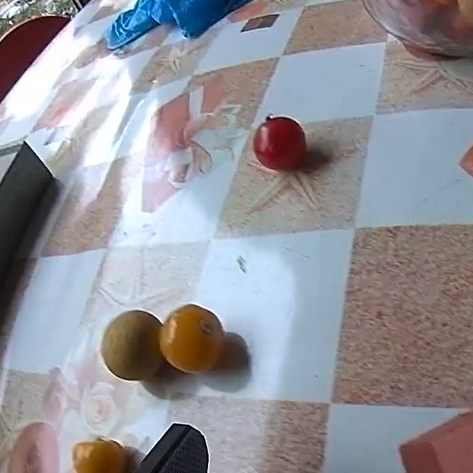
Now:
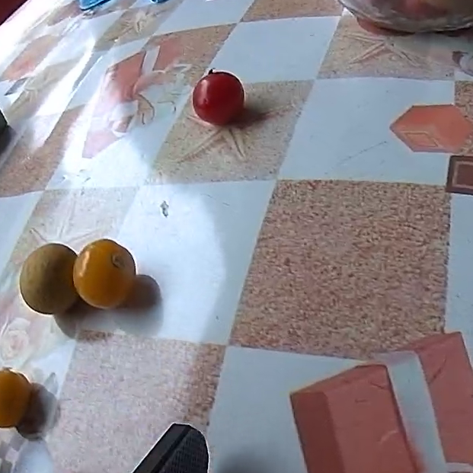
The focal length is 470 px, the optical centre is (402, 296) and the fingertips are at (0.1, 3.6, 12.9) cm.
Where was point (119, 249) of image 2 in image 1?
[206, 314]
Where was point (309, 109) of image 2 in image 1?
[374, 148]
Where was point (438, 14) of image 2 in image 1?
out of view
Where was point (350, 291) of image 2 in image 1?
[445, 340]
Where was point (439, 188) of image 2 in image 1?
out of view
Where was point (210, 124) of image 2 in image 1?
[274, 171]
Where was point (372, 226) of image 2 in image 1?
[459, 272]
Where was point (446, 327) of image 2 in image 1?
out of view
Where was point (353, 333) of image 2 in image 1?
[453, 383]
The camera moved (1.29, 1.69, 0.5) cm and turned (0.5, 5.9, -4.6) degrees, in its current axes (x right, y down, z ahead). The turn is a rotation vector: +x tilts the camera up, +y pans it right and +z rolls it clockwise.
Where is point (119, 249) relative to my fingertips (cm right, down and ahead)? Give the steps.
In image 1: (206, 314)
Lens distortion: too large to triangulate
Estimated depth ≈ 13.5 cm
Right of the camera ≈ -9.4 cm
Down from the camera ≈ -1.6 cm
Offset = (right, down, depth) - fingertips = (-9.4, -1.6, 13.5) - (0.1, 3.6, 12.9) = (-9.5, -5.2, 0.6) cm
Between the fingers? no
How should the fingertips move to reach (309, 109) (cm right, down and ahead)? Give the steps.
In image 1: (374, 148)
Lens distortion: too large to triangulate
Estimated depth ≈ 18.4 cm
Right of the camera ≈ -3.9 cm
Down from the camera ≈ -7.9 cm
Offset = (right, down, depth) - fingertips = (-3.9, -7.9, 18.4) - (0.1, 3.6, 12.9) = (-4.0, -11.5, 5.5) cm
Between the fingers? no
